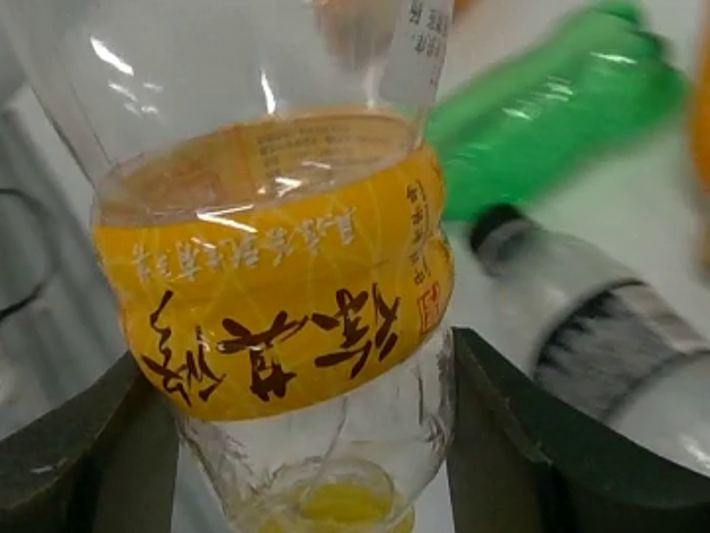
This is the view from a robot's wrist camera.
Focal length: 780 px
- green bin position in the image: not in frame
- the yellow-capped bottle at x=254, y=142 distance from viewpoint (inches): 4.4
